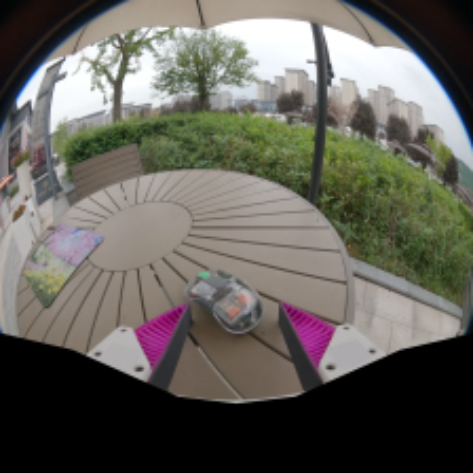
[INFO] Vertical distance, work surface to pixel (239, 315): 0.022 m
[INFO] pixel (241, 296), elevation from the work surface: 0.029 m
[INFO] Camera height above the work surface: 0.199 m
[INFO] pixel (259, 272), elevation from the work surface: 0.000 m
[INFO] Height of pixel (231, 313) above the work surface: 0.024 m
